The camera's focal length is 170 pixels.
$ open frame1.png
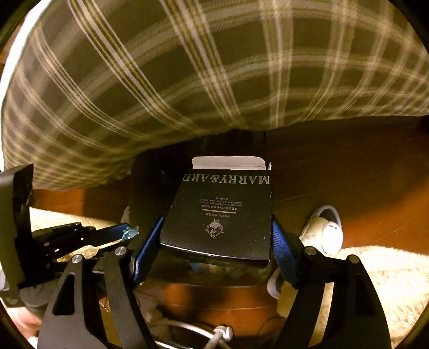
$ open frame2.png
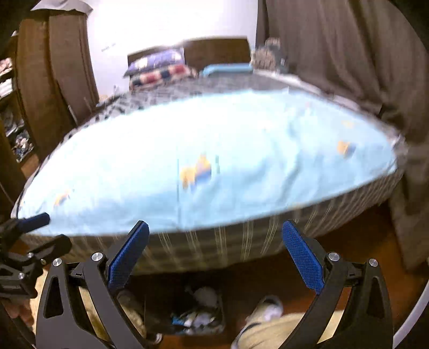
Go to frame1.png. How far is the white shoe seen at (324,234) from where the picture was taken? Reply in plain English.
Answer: The distance between the lens and the white shoe seen at (324,234) is 26.5 cm.
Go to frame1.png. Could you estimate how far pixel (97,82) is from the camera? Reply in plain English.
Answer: The camera is separated from pixel (97,82) by 6.5 cm.
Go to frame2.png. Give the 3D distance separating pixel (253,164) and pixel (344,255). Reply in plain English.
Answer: Pixel (344,255) lies at a distance from pixel (253,164) of about 71.1 cm.
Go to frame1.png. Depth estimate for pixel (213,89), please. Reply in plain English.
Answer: The scene depth at pixel (213,89) is 9.0 cm.
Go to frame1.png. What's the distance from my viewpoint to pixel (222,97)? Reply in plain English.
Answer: In camera coordinates, pixel (222,97) has a depth of 10.0 cm.
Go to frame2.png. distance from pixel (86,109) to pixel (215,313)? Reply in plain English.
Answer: A string stretched from pixel (86,109) to pixel (215,313) would measure 206.0 cm.
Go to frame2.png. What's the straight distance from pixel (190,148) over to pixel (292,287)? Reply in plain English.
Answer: The Euclidean distance from pixel (190,148) to pixel (292,287) measures 59.4 cm.
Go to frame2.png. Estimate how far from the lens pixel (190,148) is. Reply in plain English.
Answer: The distance from the camera to pixel (190,148) is 28.3 cm.
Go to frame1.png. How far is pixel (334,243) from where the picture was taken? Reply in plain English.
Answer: The image puts pixel (334,243) at a depth of 24.4 cm.
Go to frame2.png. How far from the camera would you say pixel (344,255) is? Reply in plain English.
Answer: Pixel (344,255) appears at a camera distance of 51.2 cm.
